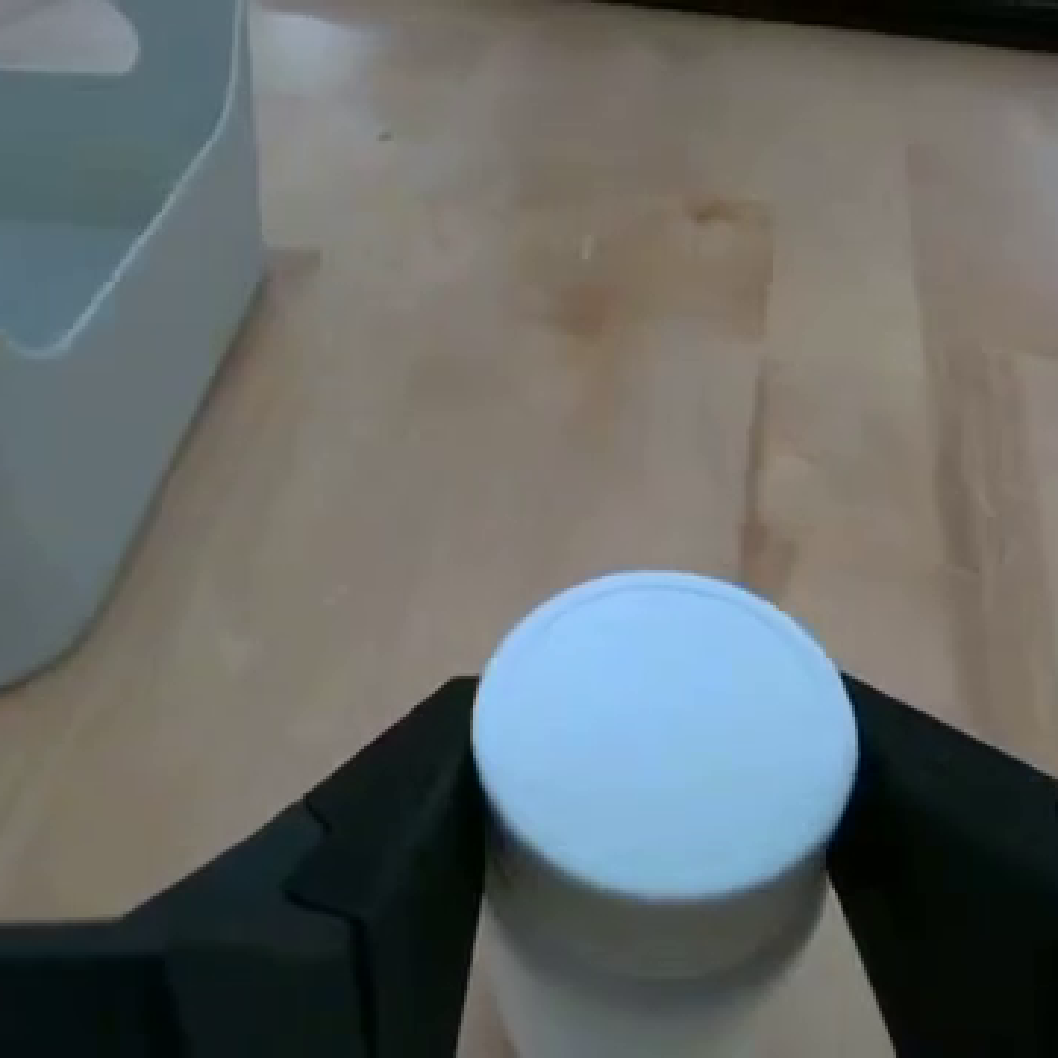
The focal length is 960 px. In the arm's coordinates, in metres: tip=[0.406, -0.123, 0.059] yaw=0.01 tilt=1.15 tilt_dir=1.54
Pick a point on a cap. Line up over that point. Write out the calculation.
Cap: at (648, 883)
Going straight down, the gripper lands at: (639, 705)
Gap right in the picture ≈ -0.004 m
Gap up in the picture ≈ -0.029 m
Picture right, in the arm's axes = (cos(yaw), sin(yaw)) = (cos(0.01), sin(0.01)) = (1.000, 0.010)
Picture up, in the arm's axes = (-sin(yaw), cos(yaw)) = (-0.010, 1.000)
Move = gap right × picture right + gap up × picture up = -0.004 × (1.000, 0.010) + (-0.029) × (-0.010, 1.000) = (-0.004, -0.029) m
Target = tip + move = (0.406, -0.123) + (-0.004, -0.029) = (0.402, -0.152) m
Distance to move = √((-0.004)² + (-0.029)²) = 0.029 m
Lined up before moving (within 0.02 m)? 0.029 ≥ 0.02, so no
